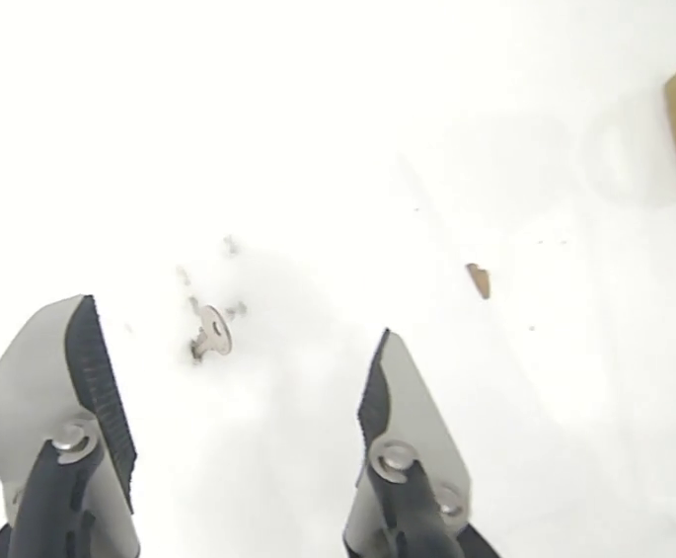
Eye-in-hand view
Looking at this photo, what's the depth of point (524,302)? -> Estimated at 19.1cm.
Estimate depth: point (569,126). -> About 20.1cm.
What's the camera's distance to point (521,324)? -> 18.9cm.
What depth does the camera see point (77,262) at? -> I'd say 19.6cm.
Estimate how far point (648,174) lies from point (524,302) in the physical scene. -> About 6.6cm, straight-line.
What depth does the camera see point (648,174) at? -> The depth is 19.8cm.
